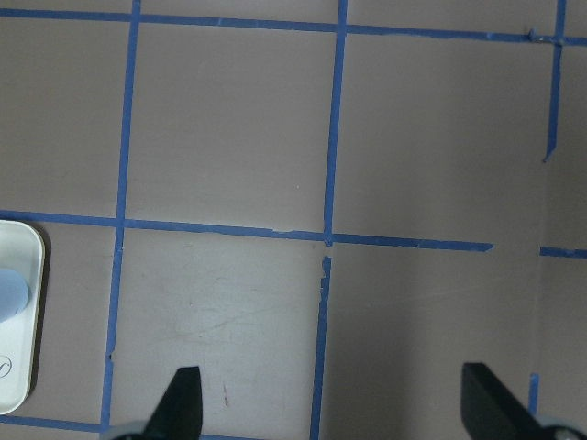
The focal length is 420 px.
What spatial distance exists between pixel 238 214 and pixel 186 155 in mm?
91

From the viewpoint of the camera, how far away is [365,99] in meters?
0.484

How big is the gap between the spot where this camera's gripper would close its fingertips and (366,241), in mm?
330

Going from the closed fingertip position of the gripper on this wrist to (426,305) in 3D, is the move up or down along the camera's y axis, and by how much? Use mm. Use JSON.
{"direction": "down", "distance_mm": 39}

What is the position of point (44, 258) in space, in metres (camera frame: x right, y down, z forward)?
(-0.294, 0.045, 0.492)

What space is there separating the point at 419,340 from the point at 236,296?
214 mm

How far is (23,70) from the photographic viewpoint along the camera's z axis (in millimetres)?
499

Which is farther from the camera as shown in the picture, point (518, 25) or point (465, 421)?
point (518, 25)

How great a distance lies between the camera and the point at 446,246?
0.479 metres

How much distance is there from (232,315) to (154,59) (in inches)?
12.27

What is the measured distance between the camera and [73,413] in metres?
0.493

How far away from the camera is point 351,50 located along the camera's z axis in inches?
19.10

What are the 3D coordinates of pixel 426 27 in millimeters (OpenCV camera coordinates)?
(146, -219, 482)

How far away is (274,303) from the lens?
48.6cm

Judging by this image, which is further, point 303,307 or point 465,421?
point 303,307

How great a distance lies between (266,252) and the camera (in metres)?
0.487

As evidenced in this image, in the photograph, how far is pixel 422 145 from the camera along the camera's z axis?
0.481 metres

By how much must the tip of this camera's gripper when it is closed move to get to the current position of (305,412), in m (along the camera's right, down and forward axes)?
(-0.002, 0.161, 0.323)

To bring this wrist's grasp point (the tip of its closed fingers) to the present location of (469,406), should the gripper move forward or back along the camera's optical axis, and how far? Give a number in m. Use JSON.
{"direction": "back", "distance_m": 0.021}

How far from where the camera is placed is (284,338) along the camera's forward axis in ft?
1.591

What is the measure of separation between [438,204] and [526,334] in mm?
175

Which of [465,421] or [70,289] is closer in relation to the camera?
[465,421]

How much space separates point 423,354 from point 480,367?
0.365 m

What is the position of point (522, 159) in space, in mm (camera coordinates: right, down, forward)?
(253, -67, 477)

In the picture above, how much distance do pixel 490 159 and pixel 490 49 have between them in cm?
12.5
